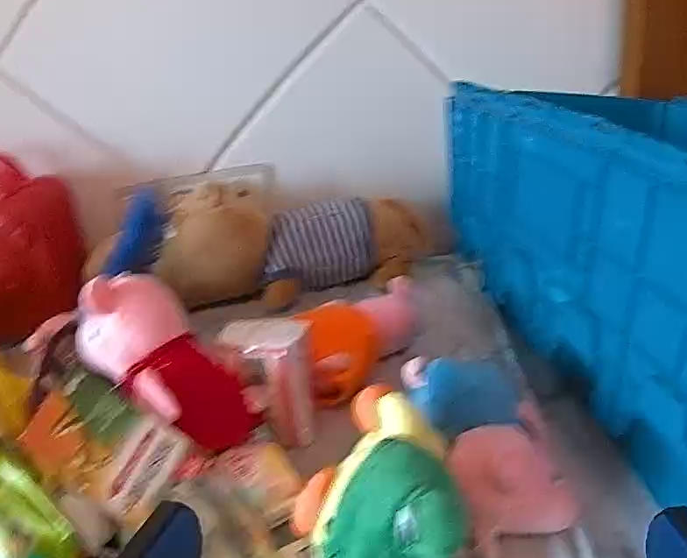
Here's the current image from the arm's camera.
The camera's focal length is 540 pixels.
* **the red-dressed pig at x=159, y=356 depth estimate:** 17.2 inches.
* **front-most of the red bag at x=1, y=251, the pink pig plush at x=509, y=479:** The pink pig plush.
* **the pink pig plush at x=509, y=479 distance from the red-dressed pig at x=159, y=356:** 11.8 inches.
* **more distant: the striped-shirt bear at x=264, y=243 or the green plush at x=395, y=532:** The striped-shirt bear.
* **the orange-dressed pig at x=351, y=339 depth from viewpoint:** 21.7 inches.
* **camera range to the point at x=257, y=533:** 12.8 inches.
